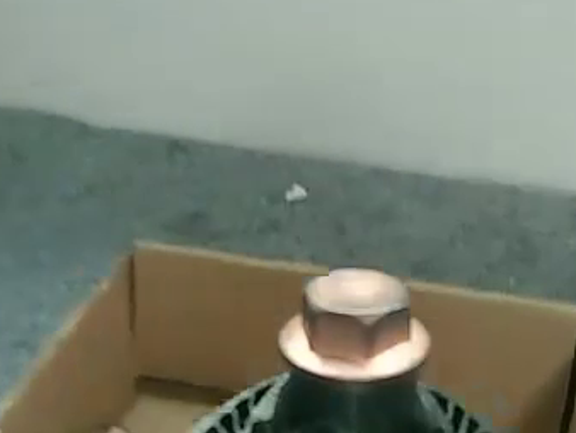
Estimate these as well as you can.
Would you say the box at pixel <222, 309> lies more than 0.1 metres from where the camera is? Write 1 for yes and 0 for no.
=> 1
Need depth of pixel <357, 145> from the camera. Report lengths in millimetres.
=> 386 millimetres
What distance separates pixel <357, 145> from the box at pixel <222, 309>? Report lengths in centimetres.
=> 15.3 centimetres
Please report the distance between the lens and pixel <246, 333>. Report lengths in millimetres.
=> 259 millimetres
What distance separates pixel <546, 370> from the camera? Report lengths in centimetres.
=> 22.4 centimetres
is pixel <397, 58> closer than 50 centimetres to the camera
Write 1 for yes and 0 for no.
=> 1
